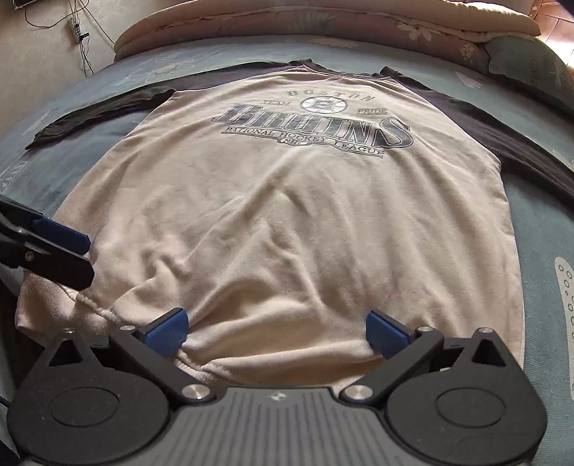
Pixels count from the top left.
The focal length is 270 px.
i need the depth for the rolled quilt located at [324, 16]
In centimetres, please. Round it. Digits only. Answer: 72
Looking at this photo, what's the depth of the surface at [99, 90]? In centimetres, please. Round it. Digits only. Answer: 56
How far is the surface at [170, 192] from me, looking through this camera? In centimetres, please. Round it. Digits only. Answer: 23
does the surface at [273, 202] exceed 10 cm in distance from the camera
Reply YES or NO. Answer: YES.
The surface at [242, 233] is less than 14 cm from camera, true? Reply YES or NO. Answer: NO.
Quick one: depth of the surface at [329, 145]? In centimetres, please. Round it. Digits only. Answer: 26
